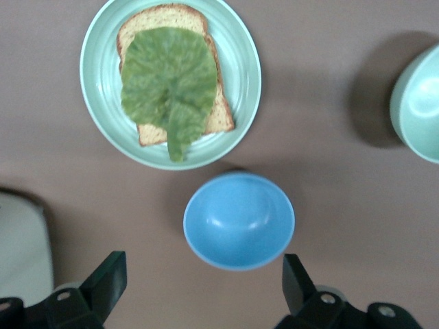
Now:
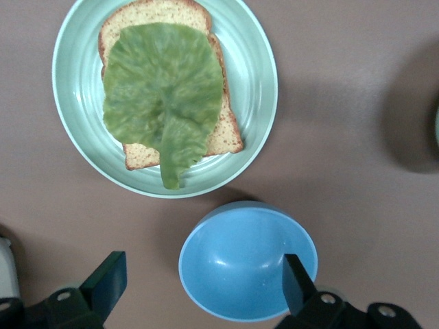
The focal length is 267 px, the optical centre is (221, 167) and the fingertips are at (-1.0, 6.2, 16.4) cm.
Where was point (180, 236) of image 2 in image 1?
[184, 200]
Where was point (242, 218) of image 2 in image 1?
[235, 185]
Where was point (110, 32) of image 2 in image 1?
[126, 34]
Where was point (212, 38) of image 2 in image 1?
[208, 38]
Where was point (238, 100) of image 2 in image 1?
[230, 88]
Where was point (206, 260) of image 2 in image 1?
[205, 221]
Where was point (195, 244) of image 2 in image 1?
[196, 208]
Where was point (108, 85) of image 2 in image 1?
[124, 77]
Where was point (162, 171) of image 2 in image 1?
[169, 147]
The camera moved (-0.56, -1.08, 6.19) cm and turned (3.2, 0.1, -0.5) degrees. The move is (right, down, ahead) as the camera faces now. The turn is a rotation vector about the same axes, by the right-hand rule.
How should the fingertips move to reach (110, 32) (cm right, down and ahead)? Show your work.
Same point in image 1: (126, 34)
Lens distortion: small
Without the rotation = (126, 34) rotated by (-3.2, -0.1, 0.5) degrees = (129, 51)
Shift in x = 129 - 110 = 19 px
Pixels from centre = 129 - 221 = -92 px
Depth = (focal length · move right - pixels from centre · move ahead) / shift = (267 · (-0.56) - (-92) · 6.19) / 19 = (-149.52 - (-569.48)) / 19 = 419.96 / 19 = 22.1 cm
Right of the camera ≈ -9.3 cm
Down from the camera ≈ -11.3 cm
From the fingertips = (right, down, depth) - fingertips = (-9.3, -11.3, 22.1) - (-1.0, 6.2, 16.4) = (-8.3, -17.5, 5.7) cm
Would closing now pinch that exact spot? no
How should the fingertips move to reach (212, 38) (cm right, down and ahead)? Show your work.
Same point in image 1: (208, 38)
Lens distortion: small
Without the rotation = (208, 38) rotated by (-3.2, -0.1, 0.5) degrees = (209, 56)
Shift in y = 56 - 38 = 18 px
Pixels from centre = 56 - 167 = -111 px
Depth = (focal length · move down - pixels from centre · move ahead) / shift = (267 · (-1.08) - (-111) · 6.19) / 18 = (-288.36 - (-687.09)) / 18 = 398.73 / 18 = 22.2 cm
Right of the camera = (x - centre x) · depth / focal length = (212 - 221) · 22.2 / 267 = -0.7 cm
Down from the camera = (y - centre y) · depth / focal length = (38 - 167) · 22.2 / 267 = -10.7 cm
From the fingertips = (right, down, depth) - fingertips = (-0.7, -10.7, 22.2) - (-1.0, 6.2, 16.4) = (0.3, -16.9, 5.8) cm
Would closing now pinch that exact spot? no
